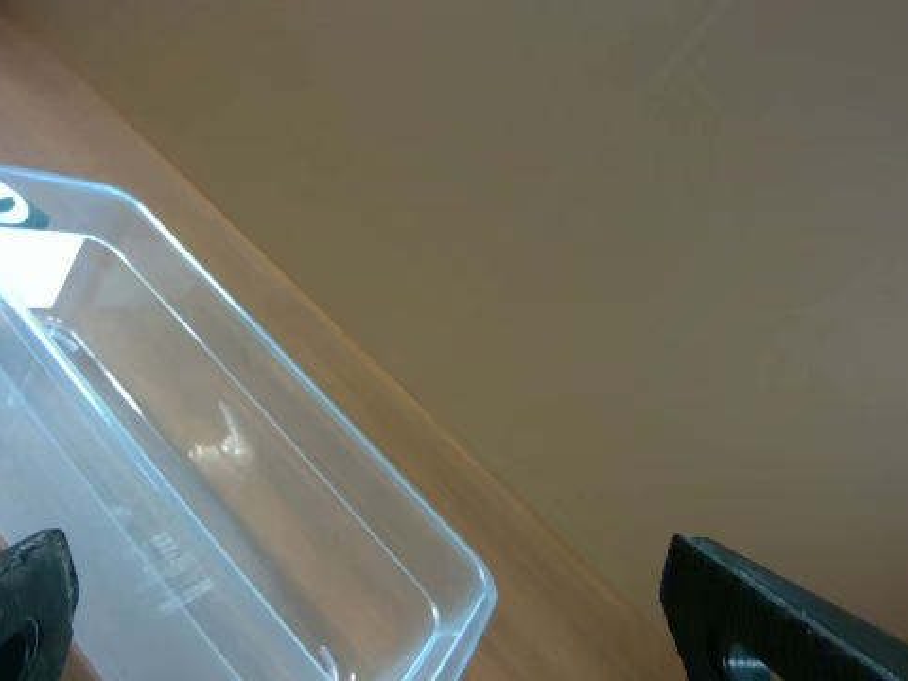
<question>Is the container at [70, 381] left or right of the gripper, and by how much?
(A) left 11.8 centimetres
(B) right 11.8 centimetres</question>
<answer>(A) left 11.8 centimetres</answer>
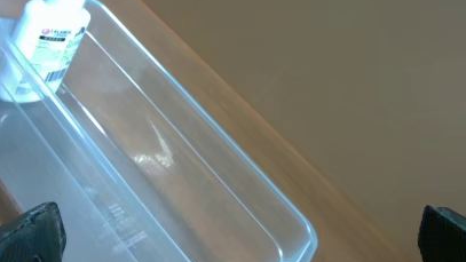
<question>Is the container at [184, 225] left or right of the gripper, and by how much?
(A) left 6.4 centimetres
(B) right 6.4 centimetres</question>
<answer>(A) left 6.4 centimetres</answer>
